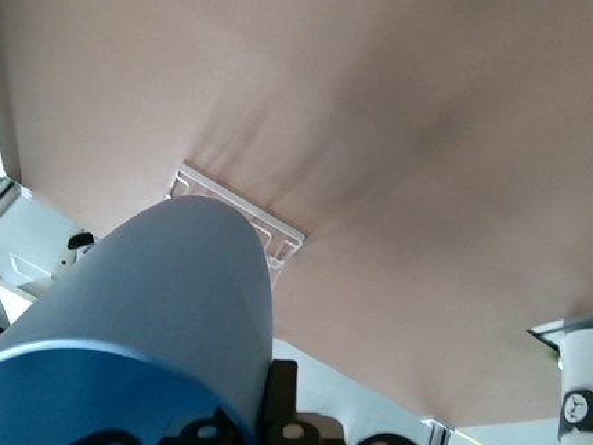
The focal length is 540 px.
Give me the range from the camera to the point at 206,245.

16.5cm

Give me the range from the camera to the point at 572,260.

65.2cm

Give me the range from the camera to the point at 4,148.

105.4cm

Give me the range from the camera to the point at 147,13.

59.9cm

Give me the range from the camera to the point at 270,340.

16.6cm

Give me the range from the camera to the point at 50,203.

119.9cm

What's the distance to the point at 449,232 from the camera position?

70.5cm

